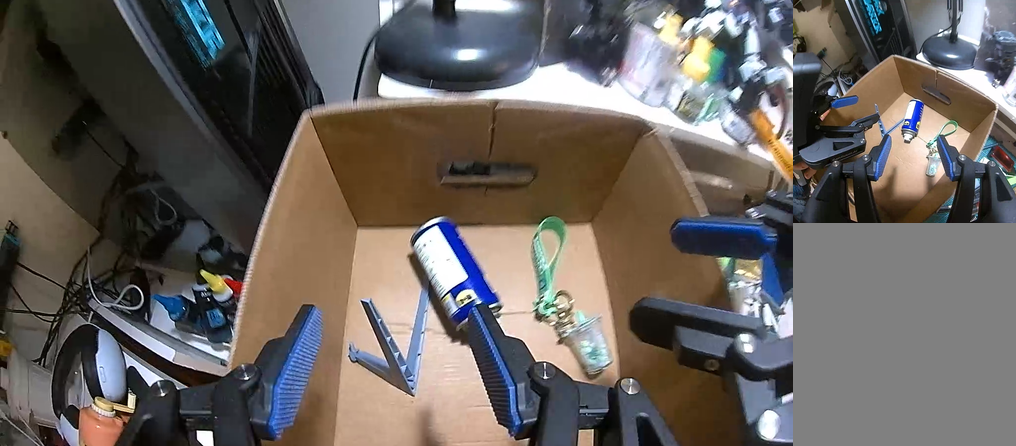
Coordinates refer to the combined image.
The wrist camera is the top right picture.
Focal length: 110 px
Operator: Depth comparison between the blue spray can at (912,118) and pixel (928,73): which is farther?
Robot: The blue spray can at (912,118).
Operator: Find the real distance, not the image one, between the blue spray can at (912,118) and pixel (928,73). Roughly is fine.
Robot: It's about 12cm.
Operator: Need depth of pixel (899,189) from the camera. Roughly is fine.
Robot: I'd say 22cm.
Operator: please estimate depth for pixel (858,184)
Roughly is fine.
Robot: About 5cm.
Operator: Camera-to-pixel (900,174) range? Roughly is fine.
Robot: It's about 24cm away.
